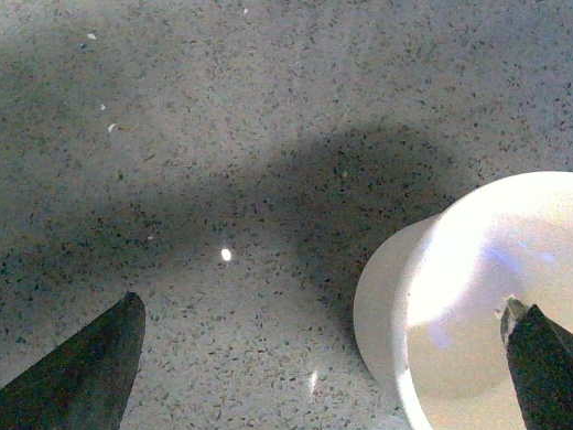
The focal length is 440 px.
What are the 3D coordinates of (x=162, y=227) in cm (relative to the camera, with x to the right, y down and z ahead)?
(-5.7, 0.6, 20.3)

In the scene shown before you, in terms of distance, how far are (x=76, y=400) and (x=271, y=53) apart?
0.604ft

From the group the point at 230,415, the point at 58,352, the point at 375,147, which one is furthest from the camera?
the point at 375,147

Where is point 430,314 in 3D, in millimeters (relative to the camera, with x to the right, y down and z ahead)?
(68, 47, 208)

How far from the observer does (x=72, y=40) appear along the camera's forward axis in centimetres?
21.5

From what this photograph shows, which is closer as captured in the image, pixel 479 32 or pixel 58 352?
pixel 58 352

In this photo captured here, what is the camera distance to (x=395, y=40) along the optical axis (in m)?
0.221

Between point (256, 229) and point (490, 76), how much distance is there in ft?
0.467

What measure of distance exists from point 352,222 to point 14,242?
154 millimetres

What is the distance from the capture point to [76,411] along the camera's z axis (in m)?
0.073

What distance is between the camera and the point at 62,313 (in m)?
0.192

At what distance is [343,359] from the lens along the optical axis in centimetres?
19.8

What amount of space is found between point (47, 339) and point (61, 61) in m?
0.132

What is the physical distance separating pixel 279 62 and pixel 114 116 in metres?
0.084

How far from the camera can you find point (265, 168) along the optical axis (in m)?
0.209

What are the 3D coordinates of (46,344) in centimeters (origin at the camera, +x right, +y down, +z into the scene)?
(-10.5, 5.7, 19.0)

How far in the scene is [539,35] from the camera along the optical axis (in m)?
0.229

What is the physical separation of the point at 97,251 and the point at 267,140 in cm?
9.4

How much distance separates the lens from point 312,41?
219 millimetres

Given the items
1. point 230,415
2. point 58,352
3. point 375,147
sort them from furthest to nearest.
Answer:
point 375,147 > point 230,415 > point 58,352

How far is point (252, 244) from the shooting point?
20.3 cm

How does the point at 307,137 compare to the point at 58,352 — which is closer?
the point at 58,352
